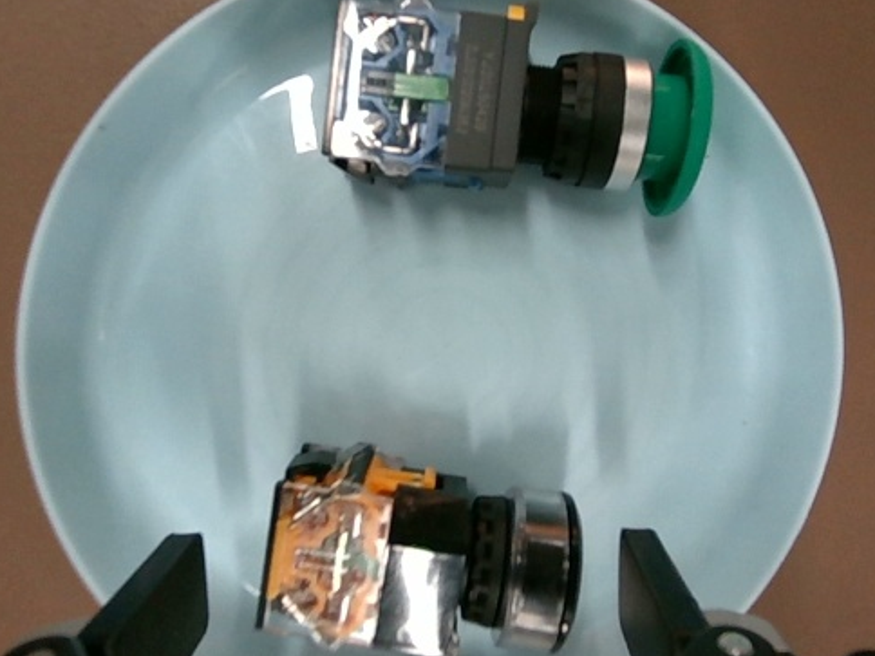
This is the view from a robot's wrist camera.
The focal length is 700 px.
**Question:** Left or right of the gripper: the green cap at (x=677, y=129)?
**Answer:** I'd say right.

**Question:** In the gripper's frame, where vertically is the green cap at (x=677, y=129) compared with the gripper's line of pointing, in m?
**Answer:** Jog 0.094m up.

**Question:** from the fingertips, is the light blue plate at (x=418, y=328) under 0.1m away
(Y/N)
**Answer:** Y

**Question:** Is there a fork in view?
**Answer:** No, there isn't.

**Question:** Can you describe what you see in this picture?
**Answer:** Two push-button switches, one with a green mushroom-shaped cap and one with a silver ring and orange parts, lie on a light blue plate on a brown surface, with my black gripper fingers at the bottom.

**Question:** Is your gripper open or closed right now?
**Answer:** It's open.

